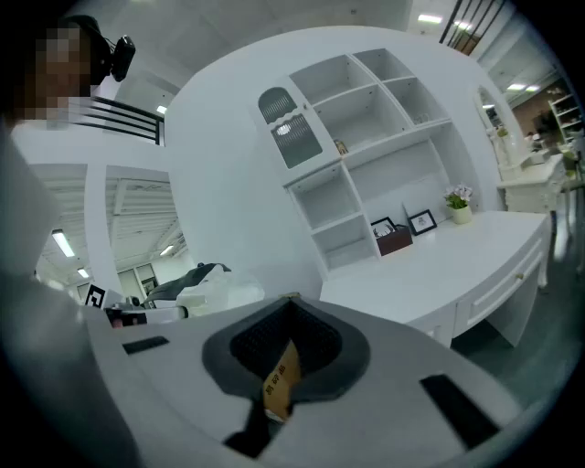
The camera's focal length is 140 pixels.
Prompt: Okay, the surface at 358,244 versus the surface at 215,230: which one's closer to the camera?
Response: surface at 358,244

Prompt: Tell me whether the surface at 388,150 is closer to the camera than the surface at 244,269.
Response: Yes

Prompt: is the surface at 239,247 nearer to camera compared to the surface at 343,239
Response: No

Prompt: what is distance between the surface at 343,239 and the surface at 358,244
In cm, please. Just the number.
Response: 9.9

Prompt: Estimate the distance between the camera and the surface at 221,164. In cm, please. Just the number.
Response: 104.4

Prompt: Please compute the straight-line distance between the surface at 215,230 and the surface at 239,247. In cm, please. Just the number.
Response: 29.7

